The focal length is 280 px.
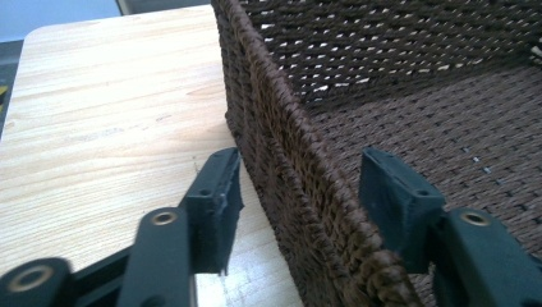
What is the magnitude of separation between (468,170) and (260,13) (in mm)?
208

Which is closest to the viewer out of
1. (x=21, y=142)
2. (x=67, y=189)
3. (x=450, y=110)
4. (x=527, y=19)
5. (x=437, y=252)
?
(x=437, y=252)

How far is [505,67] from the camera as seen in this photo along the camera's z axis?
1.036 ft

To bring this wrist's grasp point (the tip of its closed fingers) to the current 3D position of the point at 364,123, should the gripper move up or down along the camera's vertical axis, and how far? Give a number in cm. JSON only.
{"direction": "up", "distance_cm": 3.5}

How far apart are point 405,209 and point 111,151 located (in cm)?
23.8

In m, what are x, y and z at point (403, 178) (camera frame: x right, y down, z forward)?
(0.038, 0.007, 0.080)

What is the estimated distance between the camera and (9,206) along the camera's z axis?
7.97 inches

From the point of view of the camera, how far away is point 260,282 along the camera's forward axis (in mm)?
179

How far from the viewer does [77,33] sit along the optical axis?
1.121 ft

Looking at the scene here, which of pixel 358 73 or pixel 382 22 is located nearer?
pixel 382 22

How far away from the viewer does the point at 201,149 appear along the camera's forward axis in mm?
241

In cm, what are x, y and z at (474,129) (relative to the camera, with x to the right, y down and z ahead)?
(18.9, -2.2, 25.5)

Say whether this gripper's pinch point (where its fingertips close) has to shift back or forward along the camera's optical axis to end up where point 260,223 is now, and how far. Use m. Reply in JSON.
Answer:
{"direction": "forward", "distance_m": 0.089}

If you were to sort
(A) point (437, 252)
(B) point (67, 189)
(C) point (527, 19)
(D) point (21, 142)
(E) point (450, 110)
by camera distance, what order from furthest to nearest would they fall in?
(C) point (527, 19)
(E) point (450, 110)
(D) point (21, 142)
(B) point (67, 189)
(A) point (437, 252)

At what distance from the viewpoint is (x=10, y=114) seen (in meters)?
0.256

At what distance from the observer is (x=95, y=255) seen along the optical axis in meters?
0.184

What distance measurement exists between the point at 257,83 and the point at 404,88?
21.3 centimetres

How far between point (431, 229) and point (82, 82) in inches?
13.20

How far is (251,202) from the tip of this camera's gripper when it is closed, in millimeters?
106

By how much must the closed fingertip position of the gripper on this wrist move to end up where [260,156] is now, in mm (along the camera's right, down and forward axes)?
(-17, -6, 62)

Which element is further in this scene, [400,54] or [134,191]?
[400,54]

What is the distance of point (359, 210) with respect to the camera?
72mm

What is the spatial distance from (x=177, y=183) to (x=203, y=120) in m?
0.070

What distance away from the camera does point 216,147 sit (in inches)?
9.57

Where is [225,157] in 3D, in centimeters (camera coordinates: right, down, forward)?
(-1.6, 0.1, 9.6)

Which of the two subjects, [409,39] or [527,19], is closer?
[409,39]

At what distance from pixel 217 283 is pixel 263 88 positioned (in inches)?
5.10
